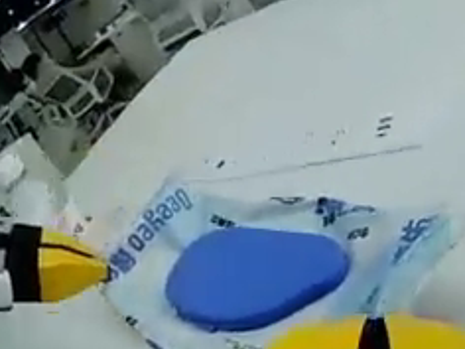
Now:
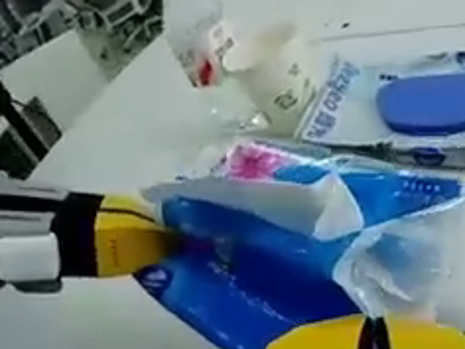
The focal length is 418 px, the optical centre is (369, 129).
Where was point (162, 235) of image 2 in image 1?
moved
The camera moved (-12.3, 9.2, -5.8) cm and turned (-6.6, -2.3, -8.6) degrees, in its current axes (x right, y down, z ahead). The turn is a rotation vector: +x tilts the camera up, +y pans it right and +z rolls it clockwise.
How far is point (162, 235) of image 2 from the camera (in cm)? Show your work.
Same point in image 1: it moved, so can't triangulate
Depth by eye ≈ 18.1 cm
